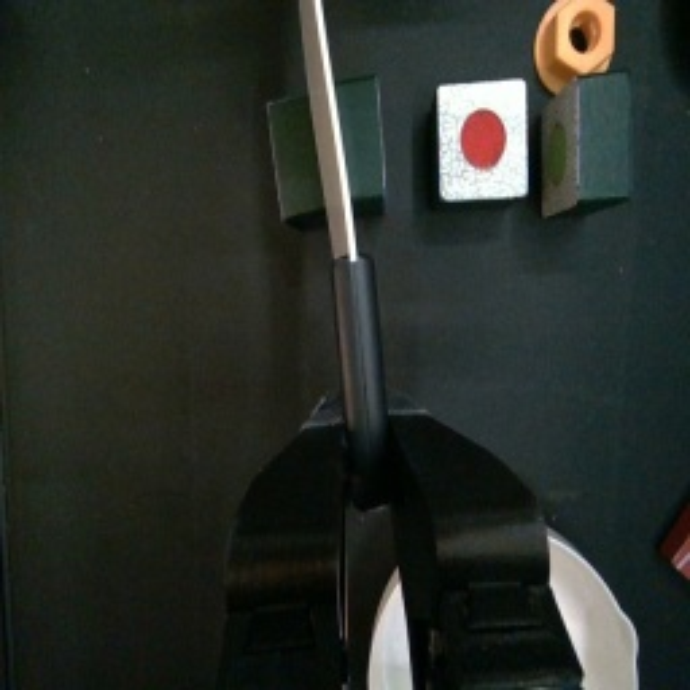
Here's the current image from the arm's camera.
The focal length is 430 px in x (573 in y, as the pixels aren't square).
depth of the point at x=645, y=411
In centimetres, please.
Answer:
19.0 centimetres.
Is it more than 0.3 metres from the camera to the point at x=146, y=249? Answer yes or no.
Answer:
No
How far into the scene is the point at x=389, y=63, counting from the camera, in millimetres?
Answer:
Depth: 188 millimetres.
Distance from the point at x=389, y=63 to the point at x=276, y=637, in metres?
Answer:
0.180 metres or so.
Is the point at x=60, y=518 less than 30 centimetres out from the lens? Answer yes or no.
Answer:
Yes
